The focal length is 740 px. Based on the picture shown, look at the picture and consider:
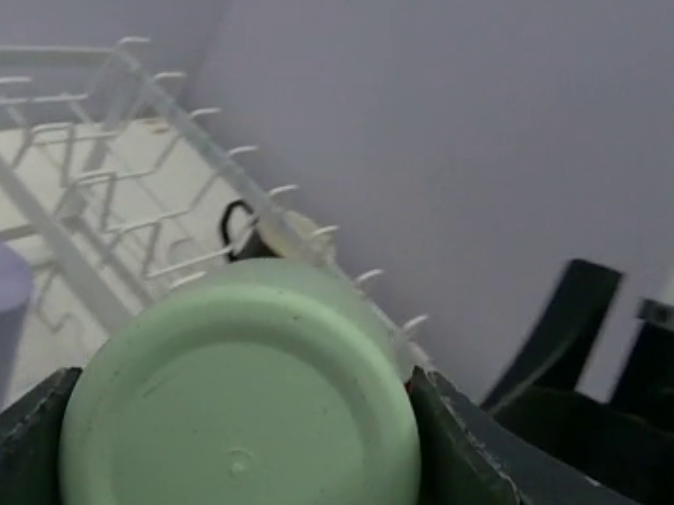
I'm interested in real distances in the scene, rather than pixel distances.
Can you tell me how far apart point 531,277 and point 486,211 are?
3.53 inches

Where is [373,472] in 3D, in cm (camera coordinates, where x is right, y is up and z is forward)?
(0.6, -3.5, 11.7)

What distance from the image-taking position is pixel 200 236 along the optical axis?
84.1 cm

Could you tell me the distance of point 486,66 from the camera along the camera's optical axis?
826 millimetres

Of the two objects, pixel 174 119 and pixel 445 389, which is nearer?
pixel 445 389

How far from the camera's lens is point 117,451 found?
0.376ft

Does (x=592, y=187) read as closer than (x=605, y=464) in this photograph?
No

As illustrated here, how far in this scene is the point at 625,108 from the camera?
760 mm

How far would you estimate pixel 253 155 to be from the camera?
101.6 centimetres

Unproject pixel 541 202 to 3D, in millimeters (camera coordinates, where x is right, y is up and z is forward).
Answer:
(221, 53, 819)

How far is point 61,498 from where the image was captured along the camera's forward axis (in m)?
0.113

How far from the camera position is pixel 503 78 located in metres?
0.818

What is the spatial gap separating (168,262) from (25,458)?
68.1cm

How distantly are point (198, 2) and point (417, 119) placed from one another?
12.32 inches

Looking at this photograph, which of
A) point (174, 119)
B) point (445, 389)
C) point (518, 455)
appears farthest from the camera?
point (174, 119)

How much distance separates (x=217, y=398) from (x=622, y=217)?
2.406 ft

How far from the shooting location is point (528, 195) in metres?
0.825

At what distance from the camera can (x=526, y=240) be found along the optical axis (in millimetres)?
833

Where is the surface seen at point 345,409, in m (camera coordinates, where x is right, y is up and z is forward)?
(0.001, -0.026, 0.118)

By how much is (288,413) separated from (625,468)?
19.2 centimetres

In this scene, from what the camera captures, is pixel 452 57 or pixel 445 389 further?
pixel 452 57

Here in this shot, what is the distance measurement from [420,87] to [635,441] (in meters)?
0.656

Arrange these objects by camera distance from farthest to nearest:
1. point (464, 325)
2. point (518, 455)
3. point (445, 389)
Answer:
point (464, 325) → point (445, 389) → point (518, 455)
